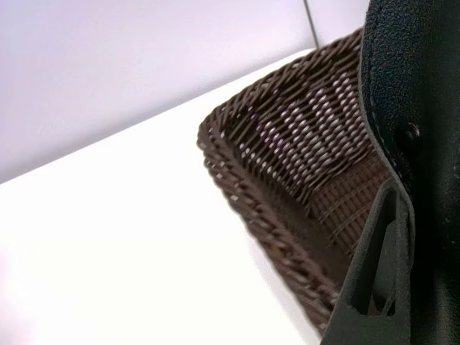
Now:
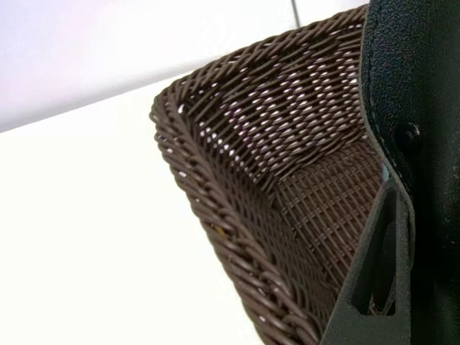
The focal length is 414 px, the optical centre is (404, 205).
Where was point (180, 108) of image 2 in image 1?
[222, 134]
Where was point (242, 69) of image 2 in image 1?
[274, 91]
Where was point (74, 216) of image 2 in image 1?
[128, 235]
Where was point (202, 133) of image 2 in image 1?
[243, 154]
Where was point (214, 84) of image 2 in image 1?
[250, 108]
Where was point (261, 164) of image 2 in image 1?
[296, 178]
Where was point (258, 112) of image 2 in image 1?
[291, 130]
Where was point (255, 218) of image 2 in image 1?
[301, 233]
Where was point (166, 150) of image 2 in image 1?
[216, 176]
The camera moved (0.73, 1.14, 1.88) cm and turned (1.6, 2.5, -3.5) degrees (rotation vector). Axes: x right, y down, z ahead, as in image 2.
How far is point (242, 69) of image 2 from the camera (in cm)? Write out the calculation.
In image 1: (274, 91)
Lens distortion: small
Without the rotation = (274, 91) rotated by (-1.6, -2.5, 3.5) degrees = (262, 93)
Disparity in y = 93 − 69 = 24 px
Pixels from centre = 93 − 205 = -112 px
Depth = (focal length × move down − pixels from centre × move ahead) ÷ disparity = (414 × 1.14 − (-112) × 1.88) ÷ 24 = (471.96 − (-210.56)) ÷ 24 = 682.52 ÷ 24 = 28.4 cm
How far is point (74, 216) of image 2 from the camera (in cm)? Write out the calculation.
In image 1: (128, 235)
Lens distortion: too large to triangulate
Depth by eye ≈ 32.5 cm
